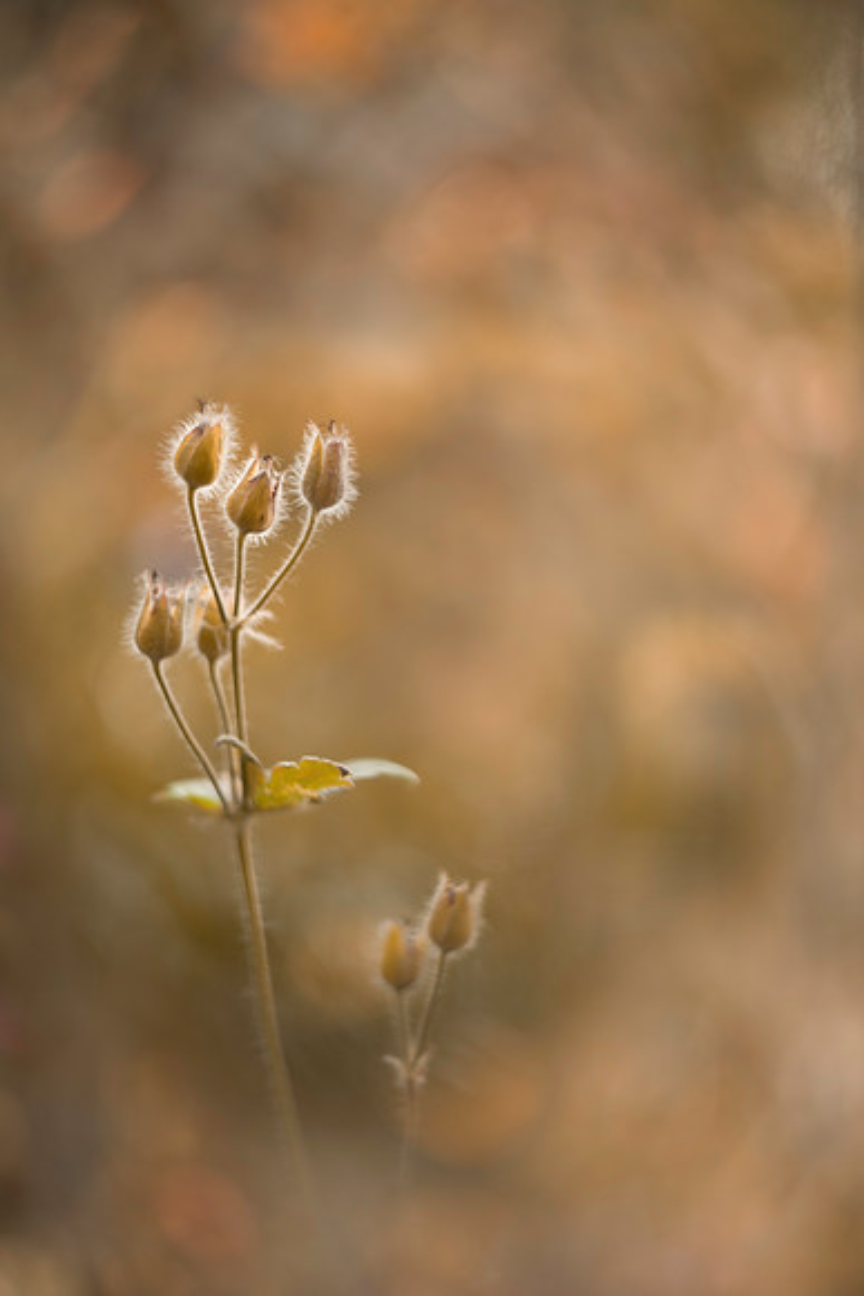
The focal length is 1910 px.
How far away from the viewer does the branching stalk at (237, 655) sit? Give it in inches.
Maybe 8.2 inches.

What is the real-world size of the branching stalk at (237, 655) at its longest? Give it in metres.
0.029 metres, roughly.

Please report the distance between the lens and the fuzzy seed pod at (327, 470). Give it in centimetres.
Roughly 20.9 centimetres.

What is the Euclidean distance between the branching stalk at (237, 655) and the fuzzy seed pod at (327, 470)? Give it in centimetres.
Just about 2.2 centimetres.

